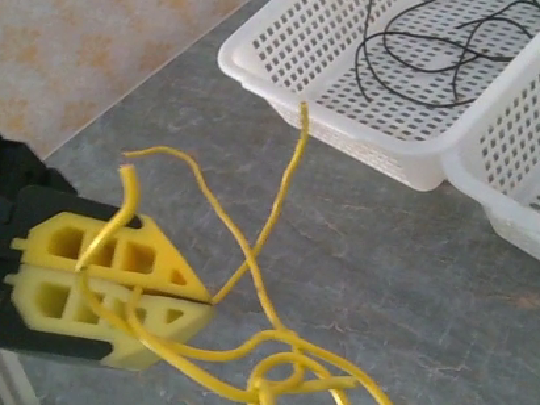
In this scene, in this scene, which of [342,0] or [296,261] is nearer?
[296,261]

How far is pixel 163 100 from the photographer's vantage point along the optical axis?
26.31 inches

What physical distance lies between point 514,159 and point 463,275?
0.335ft

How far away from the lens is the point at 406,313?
1.339 ft

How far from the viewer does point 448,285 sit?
0.41 metres

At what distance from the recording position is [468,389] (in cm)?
36.0

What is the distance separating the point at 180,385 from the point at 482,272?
269mm

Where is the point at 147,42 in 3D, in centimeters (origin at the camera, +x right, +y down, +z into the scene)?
(-17.6, -22.9, 76.6)

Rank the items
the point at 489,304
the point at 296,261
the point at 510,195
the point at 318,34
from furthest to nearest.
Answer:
1. the point at 318,34
2. the point at 296,261
3. the point at 510,195
4. the point at 489,304

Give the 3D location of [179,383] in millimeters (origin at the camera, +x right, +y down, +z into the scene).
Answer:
(-77, 155, 431)

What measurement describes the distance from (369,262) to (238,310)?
0.12m

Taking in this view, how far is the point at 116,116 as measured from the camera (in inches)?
26.75

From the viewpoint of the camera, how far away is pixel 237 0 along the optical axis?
0.82 m

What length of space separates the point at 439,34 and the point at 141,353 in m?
0.52

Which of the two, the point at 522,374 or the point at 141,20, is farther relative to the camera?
the point at 141,20

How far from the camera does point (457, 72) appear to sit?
0.53 m

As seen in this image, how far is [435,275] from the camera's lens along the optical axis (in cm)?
42.0

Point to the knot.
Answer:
[285, 378]
